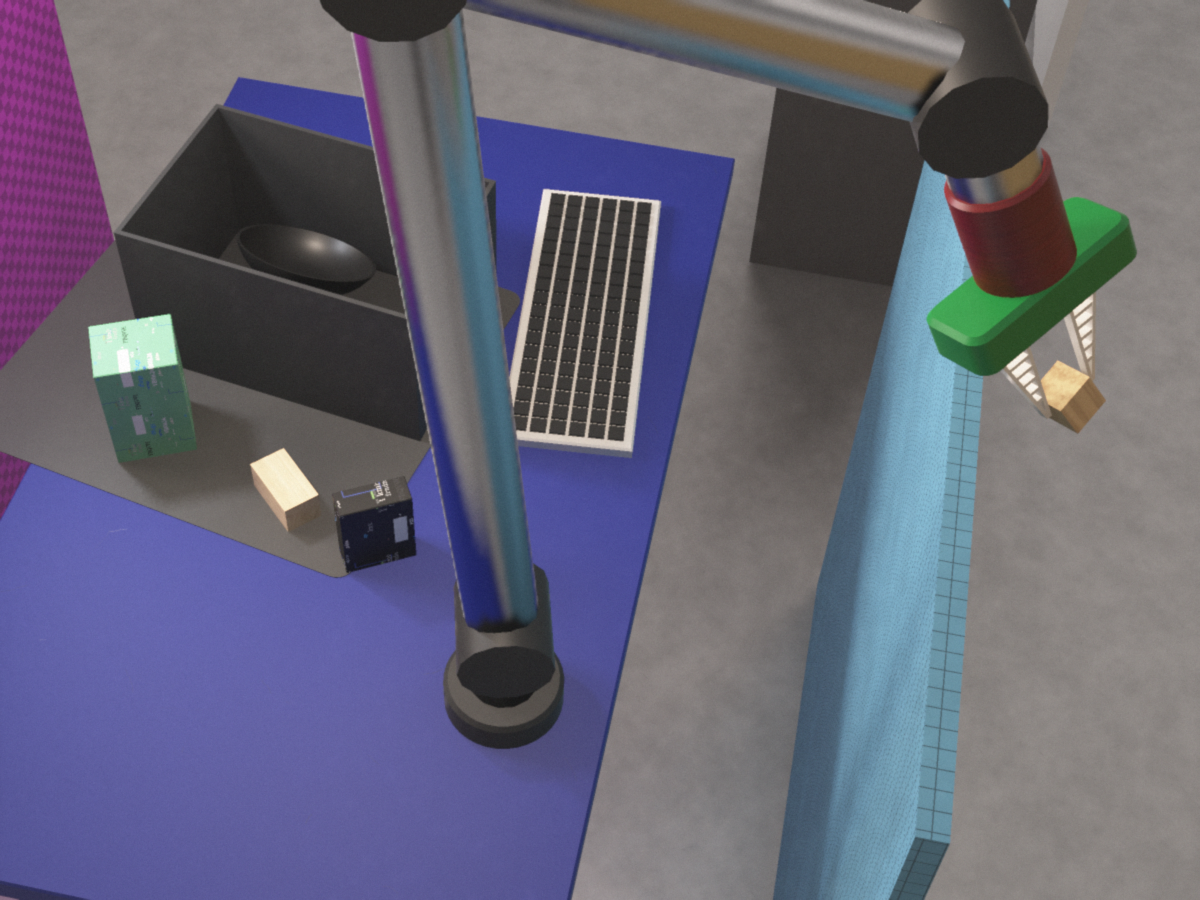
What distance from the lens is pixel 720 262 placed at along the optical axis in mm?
2943

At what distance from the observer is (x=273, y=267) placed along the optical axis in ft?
5.231

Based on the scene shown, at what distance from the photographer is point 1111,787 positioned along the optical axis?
231.9 centimetres

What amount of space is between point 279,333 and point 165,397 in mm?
121

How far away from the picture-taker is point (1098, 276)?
110.4cm

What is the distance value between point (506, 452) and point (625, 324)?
1.897 ft

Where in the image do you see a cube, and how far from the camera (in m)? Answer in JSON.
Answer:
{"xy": [1071, 396], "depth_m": 1.164}

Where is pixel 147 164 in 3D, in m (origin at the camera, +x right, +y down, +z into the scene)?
(-0.826, -0.521, 3.041)

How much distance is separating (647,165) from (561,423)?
1.345 feet

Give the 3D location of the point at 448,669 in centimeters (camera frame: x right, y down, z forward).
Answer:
(-12.9, 18.7, 141.9)

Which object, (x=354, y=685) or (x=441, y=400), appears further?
(x=354, y=685)

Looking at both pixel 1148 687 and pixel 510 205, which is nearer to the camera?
pixel 510 205

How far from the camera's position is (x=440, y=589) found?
4.959 feet

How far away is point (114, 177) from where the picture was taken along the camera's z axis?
3.015 m

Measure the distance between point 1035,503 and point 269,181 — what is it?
1.425 m

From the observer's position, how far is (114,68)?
3208 mm

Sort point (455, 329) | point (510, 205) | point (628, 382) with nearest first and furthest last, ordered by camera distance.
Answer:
point (455, 329) → point (628, 382) → point (510, 205)

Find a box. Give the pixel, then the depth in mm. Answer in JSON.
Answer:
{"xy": [142, 388], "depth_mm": 1516}

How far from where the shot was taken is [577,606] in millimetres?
1506
